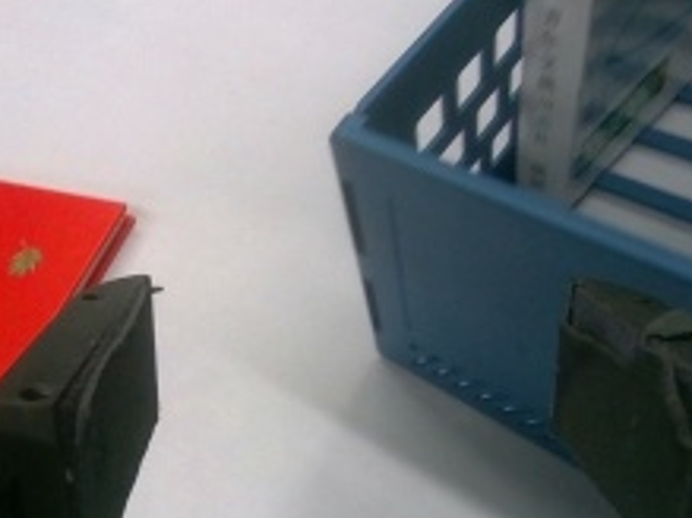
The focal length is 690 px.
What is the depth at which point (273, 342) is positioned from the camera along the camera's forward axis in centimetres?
21.0

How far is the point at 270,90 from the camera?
278mm

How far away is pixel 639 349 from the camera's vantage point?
79mm

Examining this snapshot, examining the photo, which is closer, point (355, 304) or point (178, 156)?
point (355, 304)

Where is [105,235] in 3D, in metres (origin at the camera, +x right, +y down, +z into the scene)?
(-0.083, -0.008, 0.233)

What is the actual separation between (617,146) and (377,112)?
11.4cm

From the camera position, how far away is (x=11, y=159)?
10.96 inches

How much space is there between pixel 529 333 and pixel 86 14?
0.287 meters

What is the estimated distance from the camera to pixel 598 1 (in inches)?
6.19

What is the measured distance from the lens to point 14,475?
0.064 meters

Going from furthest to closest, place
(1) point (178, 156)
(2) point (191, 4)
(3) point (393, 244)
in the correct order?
(2) point (191, 4), (1) point (178, 156), (3) point (393, 244)

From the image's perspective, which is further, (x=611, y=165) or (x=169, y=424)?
(x=611, y=165)

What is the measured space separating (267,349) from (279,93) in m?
0.115

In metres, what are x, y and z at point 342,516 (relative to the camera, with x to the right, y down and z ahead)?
(-0.001, 0.067, 0.177)

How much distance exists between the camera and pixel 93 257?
22.9 cm

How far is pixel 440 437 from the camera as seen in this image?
0.185 metres

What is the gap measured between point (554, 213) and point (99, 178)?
7.93 inches

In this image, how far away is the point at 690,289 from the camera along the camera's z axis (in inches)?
3.84

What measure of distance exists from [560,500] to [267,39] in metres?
0.218

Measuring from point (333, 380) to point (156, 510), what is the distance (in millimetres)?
61

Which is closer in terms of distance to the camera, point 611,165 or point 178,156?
point 611,165

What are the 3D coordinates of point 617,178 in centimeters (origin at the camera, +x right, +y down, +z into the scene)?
(8.4, -2.5, 22.1)

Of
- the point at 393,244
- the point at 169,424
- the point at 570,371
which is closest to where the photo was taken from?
the point at 570,371
